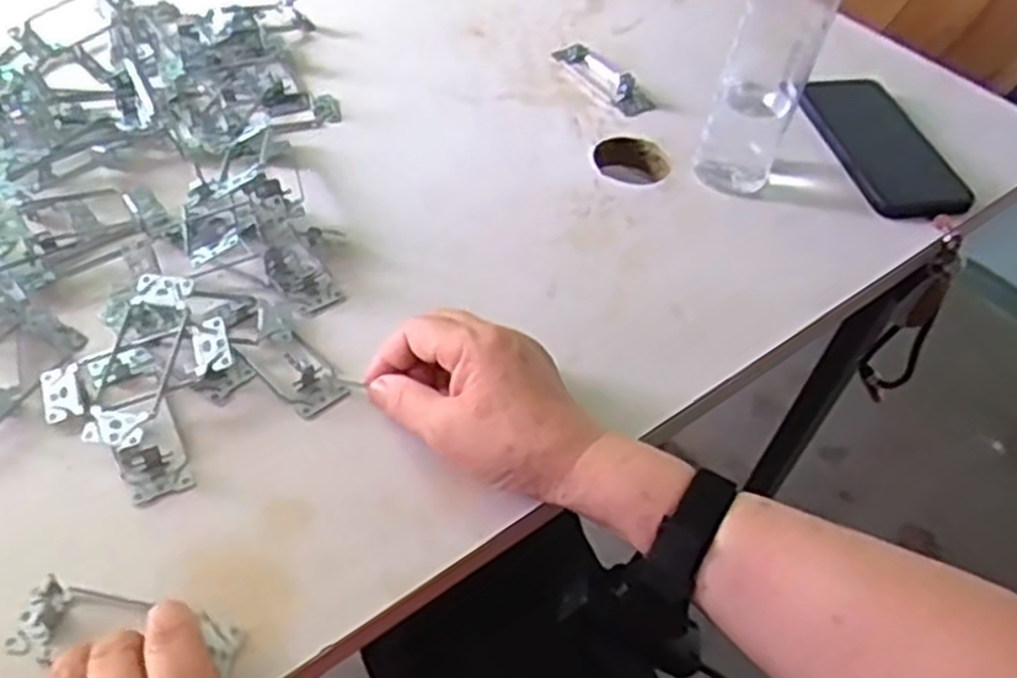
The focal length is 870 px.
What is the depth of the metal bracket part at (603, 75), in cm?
72.8
